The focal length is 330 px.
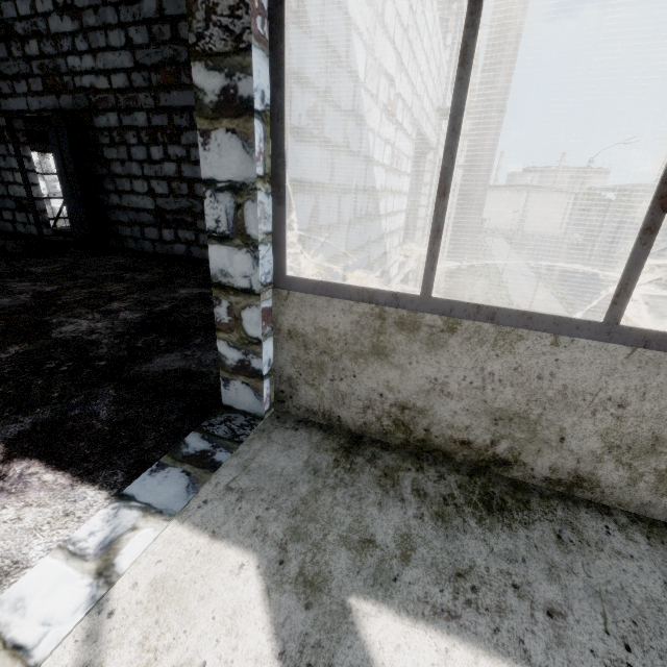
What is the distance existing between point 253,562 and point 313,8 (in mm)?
2518

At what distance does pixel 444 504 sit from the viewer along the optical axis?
1.53 metres

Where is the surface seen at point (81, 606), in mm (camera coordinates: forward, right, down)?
(1082, -817, 884)

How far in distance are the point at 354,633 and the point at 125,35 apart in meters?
7.23

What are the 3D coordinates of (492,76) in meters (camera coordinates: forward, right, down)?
(6.14, 2.93, -4.73)

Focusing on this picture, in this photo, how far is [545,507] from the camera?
5.07ft

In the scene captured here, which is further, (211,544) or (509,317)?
(509,317)

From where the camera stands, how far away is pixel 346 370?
181 centimetres

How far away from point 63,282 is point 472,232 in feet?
23.8

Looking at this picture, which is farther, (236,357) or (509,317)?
(236,357)

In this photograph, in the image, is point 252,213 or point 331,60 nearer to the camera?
point 252,213

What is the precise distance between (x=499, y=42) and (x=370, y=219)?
5.38m

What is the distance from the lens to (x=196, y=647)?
39.8 inches

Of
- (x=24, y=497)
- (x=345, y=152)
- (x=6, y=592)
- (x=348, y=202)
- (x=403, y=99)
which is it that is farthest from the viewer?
(x=403, y=99)

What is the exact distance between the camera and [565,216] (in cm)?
5756

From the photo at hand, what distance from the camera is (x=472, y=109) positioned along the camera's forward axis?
6.39 meters

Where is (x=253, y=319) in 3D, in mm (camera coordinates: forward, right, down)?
(1770, -423, -75)

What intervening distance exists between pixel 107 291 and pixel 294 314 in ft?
11.2

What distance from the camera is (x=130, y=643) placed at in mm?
1011

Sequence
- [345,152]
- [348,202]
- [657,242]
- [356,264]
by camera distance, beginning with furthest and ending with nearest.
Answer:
[657,242]
[356,264]
[348,202]
[345,152]

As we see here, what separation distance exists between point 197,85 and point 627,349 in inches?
82.0

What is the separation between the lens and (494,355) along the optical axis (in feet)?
4.95

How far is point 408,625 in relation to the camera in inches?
42.9
